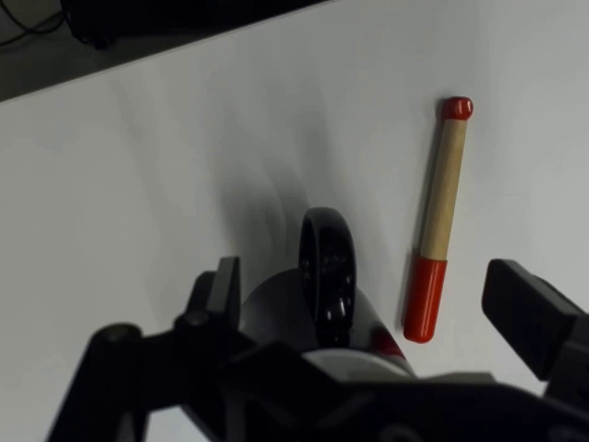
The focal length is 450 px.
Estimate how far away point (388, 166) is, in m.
0.264
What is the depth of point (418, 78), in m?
0.256
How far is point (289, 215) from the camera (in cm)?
26.9
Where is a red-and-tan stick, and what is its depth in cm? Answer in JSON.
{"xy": [423, 293], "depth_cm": 26.2}
